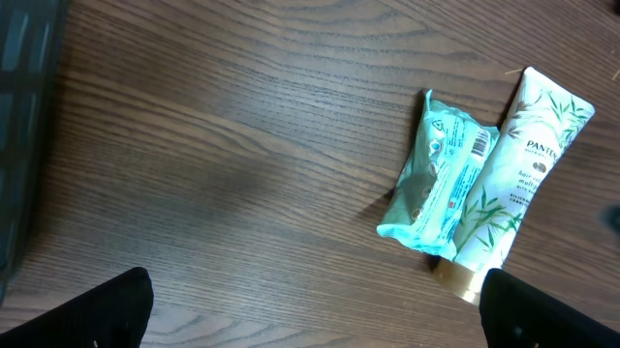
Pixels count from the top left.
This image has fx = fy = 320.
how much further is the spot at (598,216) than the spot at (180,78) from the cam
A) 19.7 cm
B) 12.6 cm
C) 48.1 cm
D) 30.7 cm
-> B
